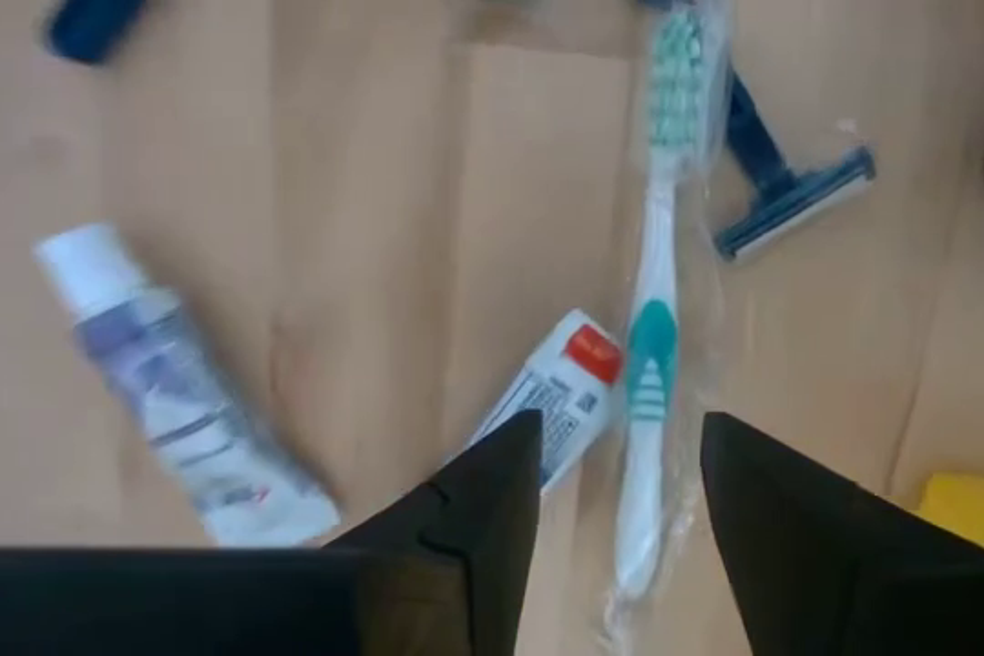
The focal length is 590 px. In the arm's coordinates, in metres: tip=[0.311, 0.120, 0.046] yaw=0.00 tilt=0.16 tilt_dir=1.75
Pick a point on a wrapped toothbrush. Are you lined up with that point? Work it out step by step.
Wrapped toothbrush: pixel (649, 356)
Going straight down, the gripper lands at: (625, 367)
Offset right in the image: about 0.006 m
Offset up in the image: about 0.003 m
Image right, in the arm's axes = (cos(yaw), sin(yaw)) = (cos(0.00), sin(0.00)) = (1.000, 0.000)
Image up, in the arm's axes = (-sin(yaw), cos(yaw)) = (0.000, 1.000)
Move = offset right * image right + offset up * image up = 0.006 * (1.000, 0.000) + 0.003 * (0.000, 1.000) = (0.006, 0.003) m
New position = tip + move = (0.311, 0.120) + (0.006, 0.003) = (0.317, 0.123) m
Length of the move = sqrt(0.006^2 + 0.003^2) = 0.007 m
Lined up (within 0.02 m)? 0.007 < 0.02, so yes
